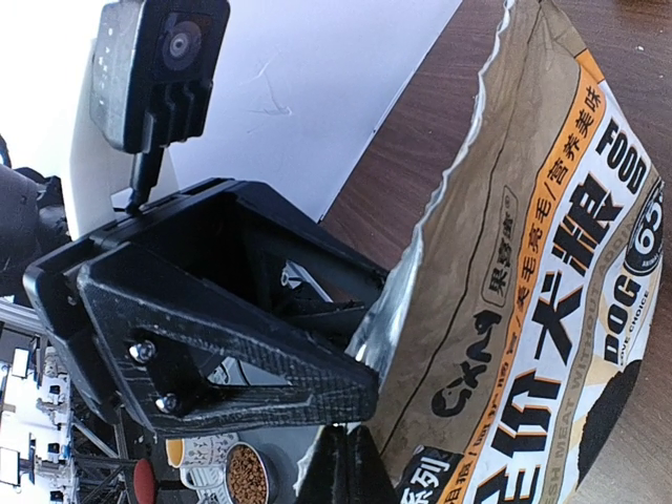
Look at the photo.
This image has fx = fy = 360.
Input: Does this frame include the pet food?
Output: Yes.
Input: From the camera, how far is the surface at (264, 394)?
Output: About 3.6 in.
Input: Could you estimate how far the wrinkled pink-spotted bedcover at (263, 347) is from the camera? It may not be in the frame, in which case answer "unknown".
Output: unknown
